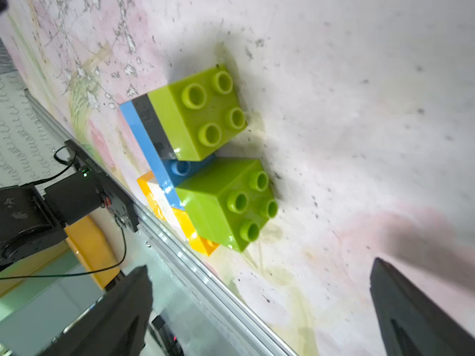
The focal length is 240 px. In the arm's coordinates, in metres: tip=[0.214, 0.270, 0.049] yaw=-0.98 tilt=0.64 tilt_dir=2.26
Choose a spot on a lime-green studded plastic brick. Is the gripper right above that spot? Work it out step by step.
Lime-green studded plastic brick: at (227, 198)
Where the gripper would land: (307, 215)
Offset right in the picture ≈ -0.028 m
Offset up in the picture ≈ 0.015 m
Picture right, in the arm's axes = (cos(yaw), sin(yaw)) = (cos(-0.98), sin(-0.98)) = (0.557, -0.830)
Picture up, in the arm's axes = (-sin(yaw), cos(yaw)) = (0.830, 0.557)
Move = offset right × picture right + offset up × picture up = -0.028 × (0.557, -0.830) + 0.015 × (0.830, 0.557) = (-0.003, 0.032) m
New position = tip + move = (0.214, 0.270) + (-0.003, 0.032) = (0.211, 0.302) m
Distance to move = √((-0.003)² + 0.032²) = 0.032 m
Lined up (within 0.02 m)? 0.032 ≥ 0.02, so no
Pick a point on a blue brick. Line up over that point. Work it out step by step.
Blue brick: at (172, 173)
Where the gripper would land: (307, 215)
Offset right in the picture ≈ -0.067 m
Offset up in the picture ≈ 0.013 m
Picture right, in the arm's axes = (cos(yaw), sin(yaw)) = (cos(-0.98), sin(-0.98)) = (0.557, -0.830)
Picture up, in the arm's axes = (-sin(yaw), cos(yaw)) = (0.830, 0.557)
Move = offset right × picture right + offset up × picture up = -0.067 × (0.557, -0.830) + 0.013 × (0.830, 0.557) = (-0.027, 0.063) m
New position = tip + move = (0.214, 0.270) + (-0.027, 0.063) = (0.187, 0.333) m
Distance to move = √((-0.027)² + 0.063²) = 0.069 m
Lined up before the move (within 0.02 m)? 0.069 ≥ 0.02, so no
